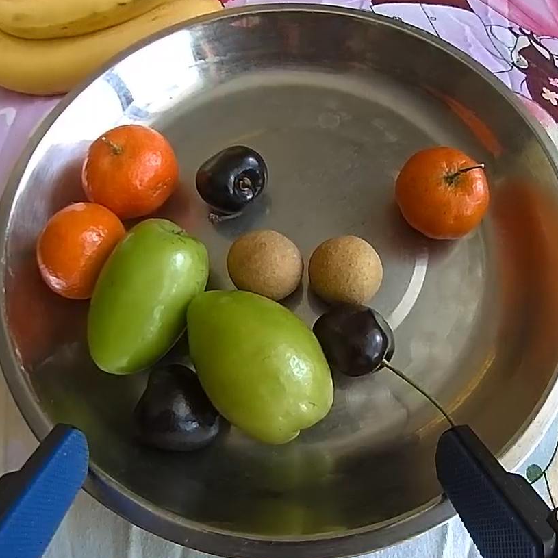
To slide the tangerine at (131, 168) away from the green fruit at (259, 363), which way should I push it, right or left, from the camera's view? left
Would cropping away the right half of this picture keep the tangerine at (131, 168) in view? yes
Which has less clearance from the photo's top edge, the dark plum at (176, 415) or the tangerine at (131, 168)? the tangerine
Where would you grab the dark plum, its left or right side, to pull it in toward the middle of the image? right
